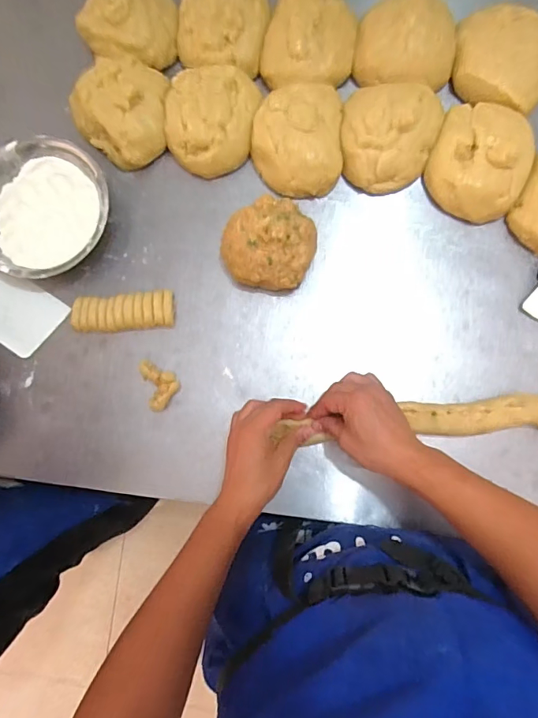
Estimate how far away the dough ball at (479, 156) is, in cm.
59.5
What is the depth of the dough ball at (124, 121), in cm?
62.8
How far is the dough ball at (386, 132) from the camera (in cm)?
59.6
